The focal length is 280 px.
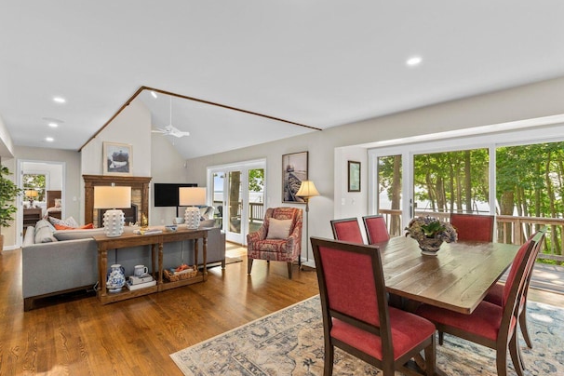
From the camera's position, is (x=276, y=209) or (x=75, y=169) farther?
(x=75, y=169)

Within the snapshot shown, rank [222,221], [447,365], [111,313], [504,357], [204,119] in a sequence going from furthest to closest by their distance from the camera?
[222,221]
[204,119]
[111,313]
[447,365]
[504,357]

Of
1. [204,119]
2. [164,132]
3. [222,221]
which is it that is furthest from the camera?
[222,221]

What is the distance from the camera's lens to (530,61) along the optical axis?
2.33 m

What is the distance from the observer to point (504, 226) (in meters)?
3.93

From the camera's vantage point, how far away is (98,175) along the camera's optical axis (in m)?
5.88

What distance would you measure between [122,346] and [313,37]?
2.79 m

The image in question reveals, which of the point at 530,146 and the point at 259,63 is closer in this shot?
the point at 259,63

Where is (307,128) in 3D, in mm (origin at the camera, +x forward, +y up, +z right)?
(4818, 1016, 438)

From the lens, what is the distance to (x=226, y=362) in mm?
2055

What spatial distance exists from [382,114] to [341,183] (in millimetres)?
1243

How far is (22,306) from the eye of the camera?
2.98 metres

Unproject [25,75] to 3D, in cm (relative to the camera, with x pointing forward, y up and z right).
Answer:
(252, 101, -230)

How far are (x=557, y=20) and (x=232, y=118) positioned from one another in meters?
4.55

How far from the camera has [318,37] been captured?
2.01m

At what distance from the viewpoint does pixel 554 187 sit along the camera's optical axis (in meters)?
3.61

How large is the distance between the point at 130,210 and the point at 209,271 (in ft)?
11.4

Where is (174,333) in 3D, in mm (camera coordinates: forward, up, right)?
(2461, -1277, -943)

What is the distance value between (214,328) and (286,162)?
11.1ft

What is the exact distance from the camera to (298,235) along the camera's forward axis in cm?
415

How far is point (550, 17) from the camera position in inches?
69.3

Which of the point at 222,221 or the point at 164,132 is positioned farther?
the point at 222,221

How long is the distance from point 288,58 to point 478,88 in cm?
206
